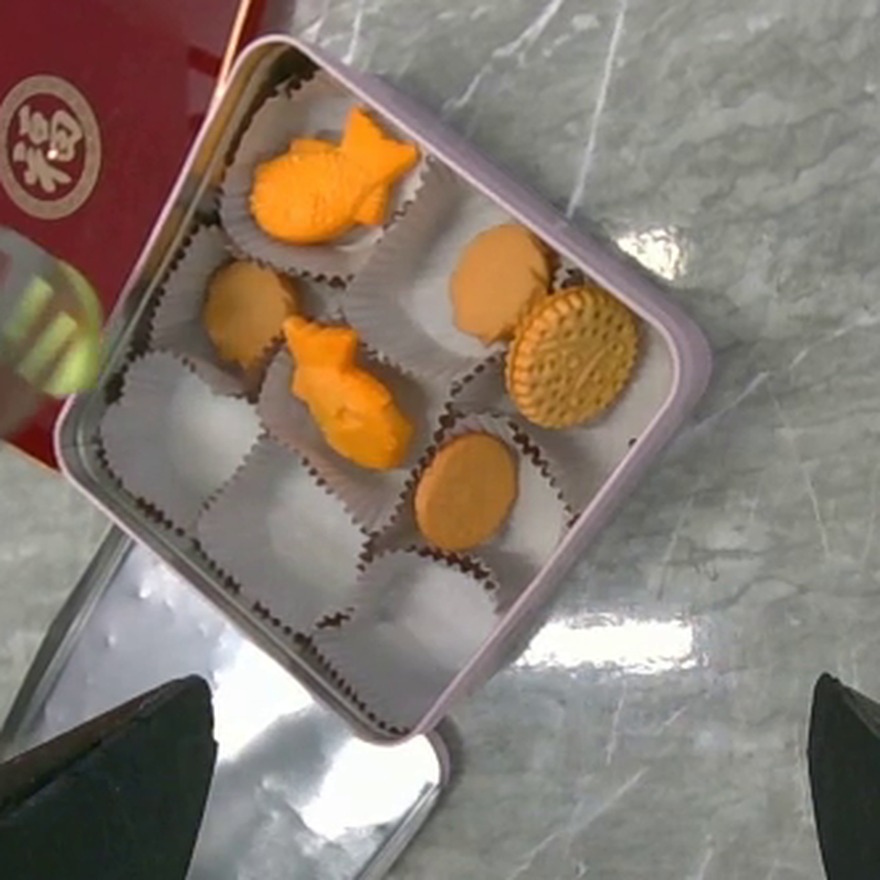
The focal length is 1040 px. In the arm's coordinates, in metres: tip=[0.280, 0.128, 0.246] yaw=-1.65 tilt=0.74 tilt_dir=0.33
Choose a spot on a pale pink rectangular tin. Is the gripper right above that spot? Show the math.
Pale pink rectangular tin: pixel (688, 366)
Going straight down, the gripper lands at: (758, 501)
Error right in the image: about -0.016 m
Error up in the image: about 0.047 m
Image right, in the arm's axes = (cos(yaw), sin(yaw)) = (cos(-1.65), sin(-1.65)) = (-0.079, -0.997)
Image up, in the arm's axes = (-sin(yaw), cos(yaw)) = (0.997, -0.079)
Move = error right * image right + error up * image up = -0.016 * (-0.079, -0.997) + 0.047 * (0.997, -0.079) = (0.048, 0.012) m
New position = tip + move = (0.280, 0.128) + (0.048, 0.012) = (0.328, 0.140) m
Distance to move = sqrt(0.048^2 + 0.012^2) = 0.049 m
Lined up (within 0.02 m)? 0.049 >= 0.02, so no
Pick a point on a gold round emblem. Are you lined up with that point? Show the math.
Gold round emblem: pixel (51, 149)
Going straight down, the gripper lands at: (758, 501)
Error right in the image: about -0.294 m
Error up in the image: about 0.134 m
Image right, in the arm's axes = (cos(yaw), sin(yaw)) = (cos(-1.65), sin(-1.65)) = (-0.079, -0.997)
Image up, in the arm's axes = (-sin(yaw), cos(yaw)) = (0.997, -0.079)
Move = error right * image right + error up * image up = -0.294 * (-0.079, -0.997) + 0.134 * (0.997, -0.079) = (0.157, 0.283) m
New position = tip + move = (0.280, 0.128) + (0.157, 0.283) = (0.437, 0.411) m
Distance to move = sqrt(0.157^2 + 0.283^2) = 0.324 m
Lined up (within 0.02 m)? 0.324 >= 0.02, so no
